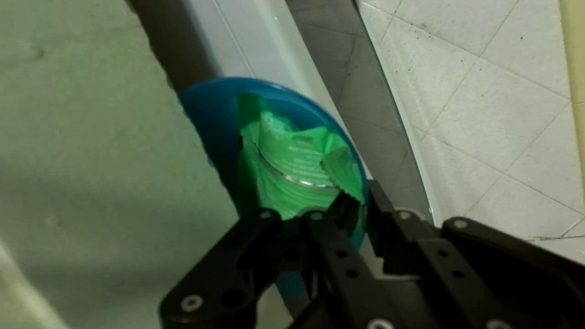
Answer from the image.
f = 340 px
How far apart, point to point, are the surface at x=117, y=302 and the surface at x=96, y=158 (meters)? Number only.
0.045
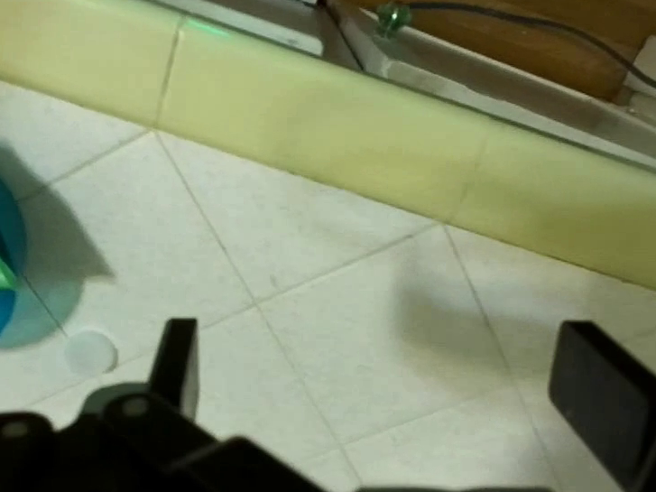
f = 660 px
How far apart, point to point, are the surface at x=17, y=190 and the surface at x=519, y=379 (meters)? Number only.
0.293
